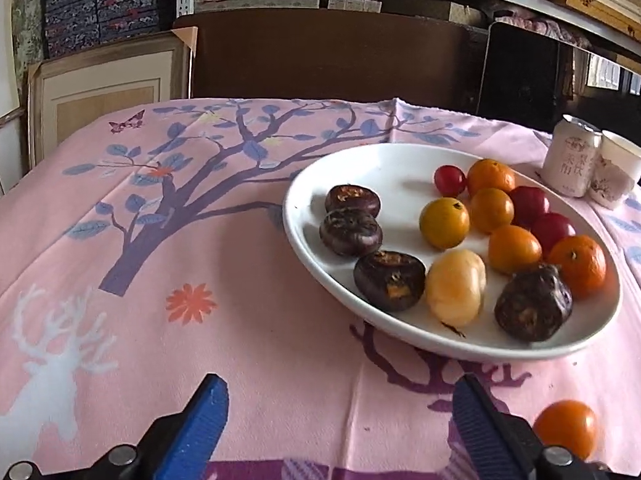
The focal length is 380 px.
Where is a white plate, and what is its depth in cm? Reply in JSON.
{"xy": [397, 172], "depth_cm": 33.8}
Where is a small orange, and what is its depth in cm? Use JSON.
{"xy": [579, 255], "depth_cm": 21.7}
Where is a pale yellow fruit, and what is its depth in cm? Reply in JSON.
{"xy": [455, 277], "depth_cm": 19.2}
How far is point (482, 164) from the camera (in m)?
0.311
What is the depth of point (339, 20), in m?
0.893
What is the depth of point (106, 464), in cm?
6.6
